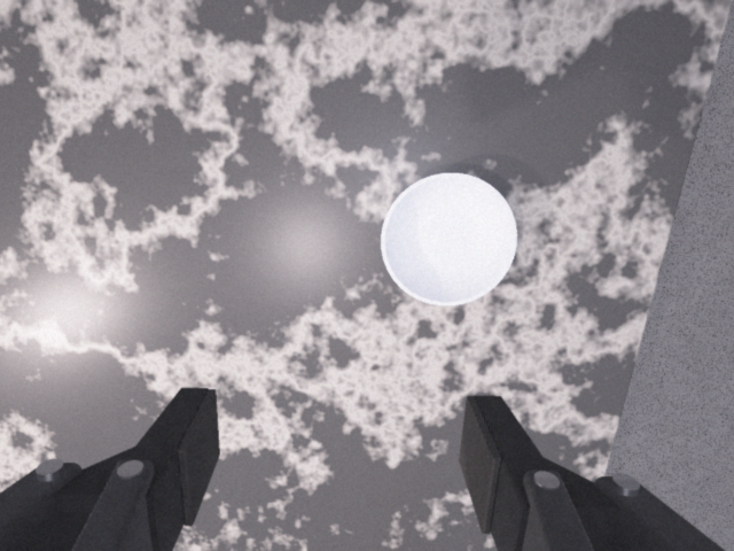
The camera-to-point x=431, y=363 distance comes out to 45.3 centimeters.
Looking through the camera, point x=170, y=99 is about 40.5 centimeters away.
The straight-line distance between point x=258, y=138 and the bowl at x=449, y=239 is 18.7 centimeters.
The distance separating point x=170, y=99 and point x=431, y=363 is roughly 33.1 centimeters.
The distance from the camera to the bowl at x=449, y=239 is 42.1 centimeters.
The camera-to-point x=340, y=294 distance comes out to 44.1 centimeters.
